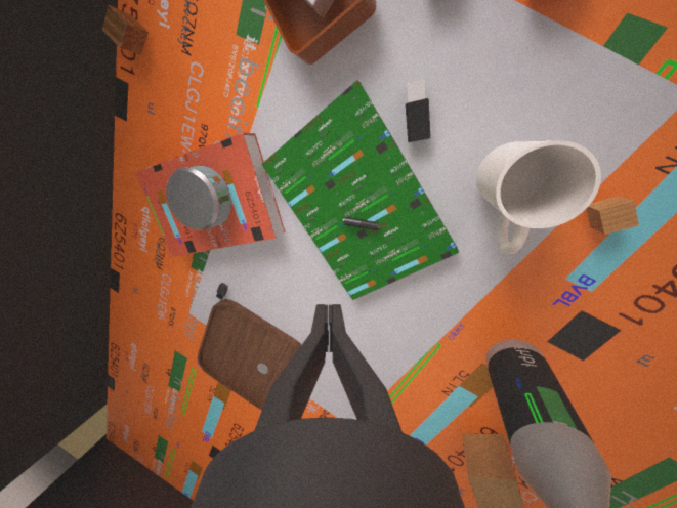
Query: Would you say the mug at 537,185 lies more than 0.6 m from where the camera is? (Y/N)
Result: N.
Query: Please tell me the depth of the block at 612,215 as seen from the camera. Use m.
Result: 0.273
Query: Next, the distance between the mug at 537,185 and the block at 612,215. Use m.
Result: 0.068
Query: Along the viewing direction, how far away is the surface at 255,153 in m?
Result: 0.361
Query: distance from camera to the book at 358,186 in m?
Result: 0.335
